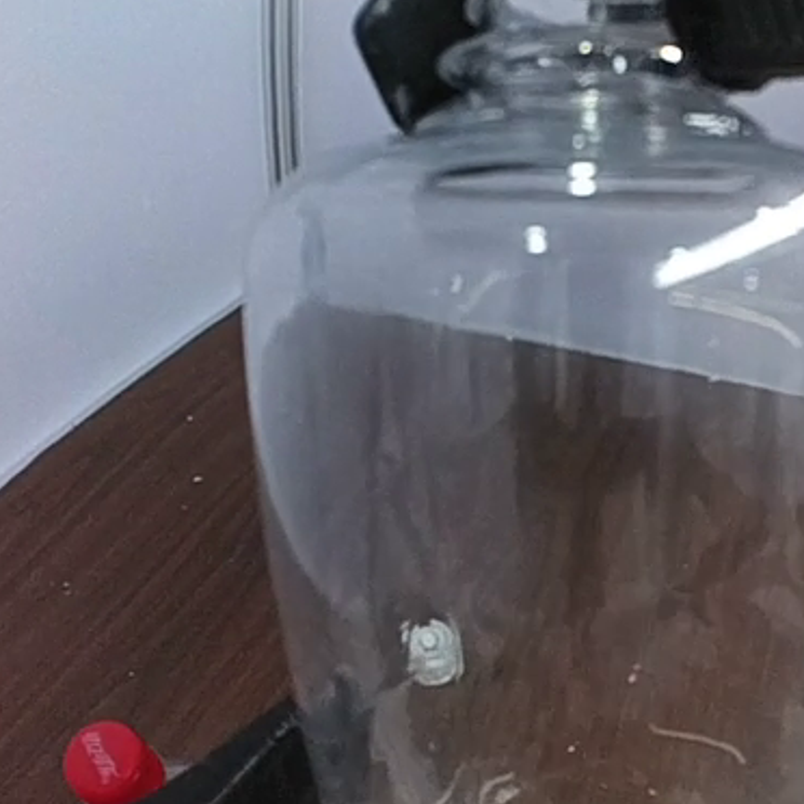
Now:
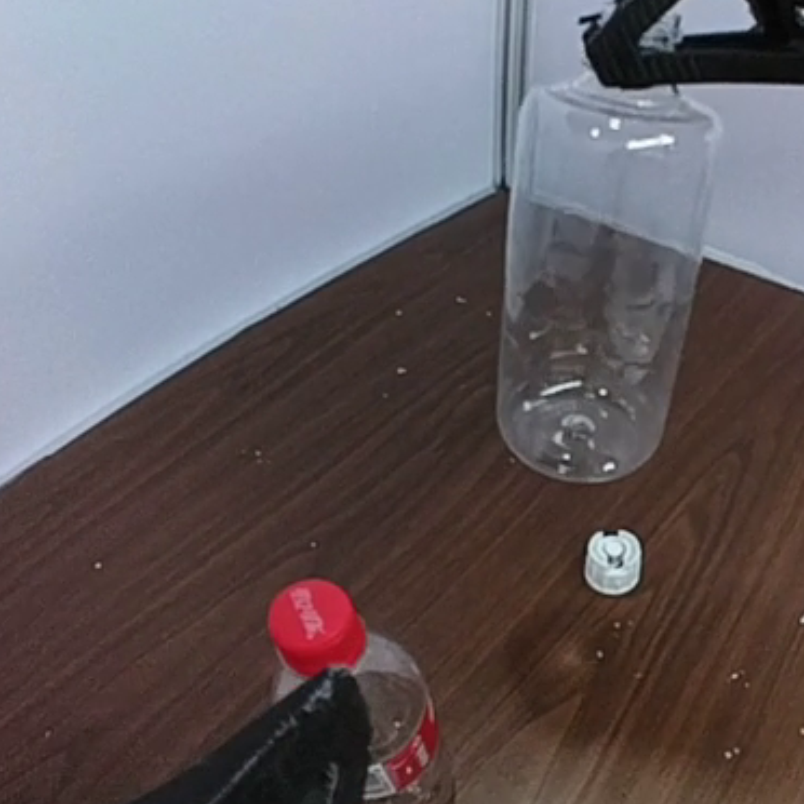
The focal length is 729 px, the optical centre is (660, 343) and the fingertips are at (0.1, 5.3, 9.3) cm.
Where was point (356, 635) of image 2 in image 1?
[153, 771]
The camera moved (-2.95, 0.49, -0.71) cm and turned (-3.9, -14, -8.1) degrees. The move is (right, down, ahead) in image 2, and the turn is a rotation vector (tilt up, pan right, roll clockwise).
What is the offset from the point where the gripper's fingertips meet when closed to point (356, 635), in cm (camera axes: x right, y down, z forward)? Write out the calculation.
Same point in image 1: (153, 771)
Lens distortion: too large to triangulate
Depth by eye ≈ 21.1 cm
Right of the camera ≈ -9.9 cm
Down from the camera ≈ 9.5 cm
From the fingertips = (right, down, depth) - fingertips = (-9.9, 9.5, 21.1) - (0.1, 5.3, 9.3) = (-10.0, 4.2, 11.8) cm
Between the fingers? no
